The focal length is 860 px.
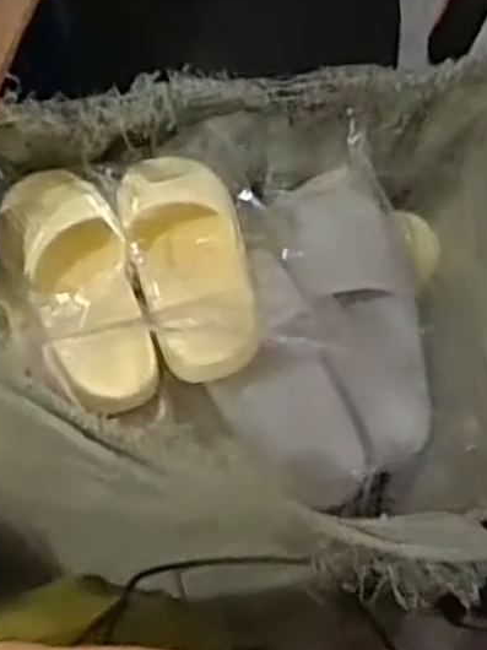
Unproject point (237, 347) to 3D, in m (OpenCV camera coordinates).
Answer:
(-0.005, 0.019, 0.701)

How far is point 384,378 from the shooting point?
0.798m

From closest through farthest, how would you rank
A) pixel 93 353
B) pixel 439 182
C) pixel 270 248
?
pixel 93 353 → pixel 270 248 → pixel 439 182

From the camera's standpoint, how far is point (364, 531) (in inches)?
22.09

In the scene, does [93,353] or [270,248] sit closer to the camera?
[93,353]

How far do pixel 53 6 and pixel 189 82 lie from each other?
0.344 m

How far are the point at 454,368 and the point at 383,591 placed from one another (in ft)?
0.891

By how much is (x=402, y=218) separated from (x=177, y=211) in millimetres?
270

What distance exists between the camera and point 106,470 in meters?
0.600

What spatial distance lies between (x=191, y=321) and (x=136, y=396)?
3.02 inches

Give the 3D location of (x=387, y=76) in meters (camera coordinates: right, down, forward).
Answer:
(0.137, -0.238, 0.835)

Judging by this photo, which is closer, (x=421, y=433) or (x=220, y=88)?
(x=421, y=433)

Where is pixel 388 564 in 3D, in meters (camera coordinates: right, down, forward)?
(0.094, 0.156, 0.562)

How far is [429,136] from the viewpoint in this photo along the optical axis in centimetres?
86.0

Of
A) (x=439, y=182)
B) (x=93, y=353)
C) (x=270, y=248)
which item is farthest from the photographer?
(x=439, y=182)

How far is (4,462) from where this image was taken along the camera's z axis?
25.29 inches

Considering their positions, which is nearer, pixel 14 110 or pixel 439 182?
pixel 14 110

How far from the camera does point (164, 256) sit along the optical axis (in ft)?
2.484

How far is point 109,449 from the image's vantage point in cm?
59.5

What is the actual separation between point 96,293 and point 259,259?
15.2 centimetres

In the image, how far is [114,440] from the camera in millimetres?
596

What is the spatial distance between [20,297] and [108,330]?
0.258 feet

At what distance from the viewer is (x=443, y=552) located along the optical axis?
55.2cm
